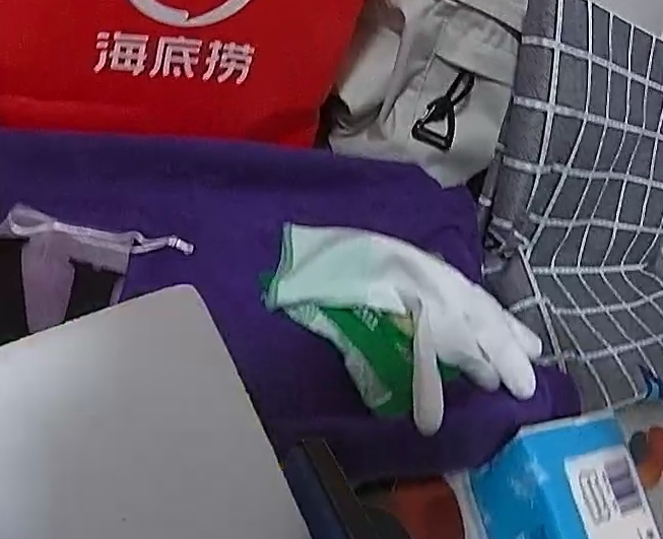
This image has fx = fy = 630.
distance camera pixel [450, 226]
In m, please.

Approximately 0.438 m.

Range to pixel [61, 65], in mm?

332 mm or so.

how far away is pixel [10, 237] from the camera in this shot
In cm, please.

Roughly 32.0 cm from the viewpoint.

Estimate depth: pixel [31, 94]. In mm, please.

Depth: 342 mm.

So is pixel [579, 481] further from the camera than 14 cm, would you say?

Yes.

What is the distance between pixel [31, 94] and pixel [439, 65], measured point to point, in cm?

approx 28.5 cm

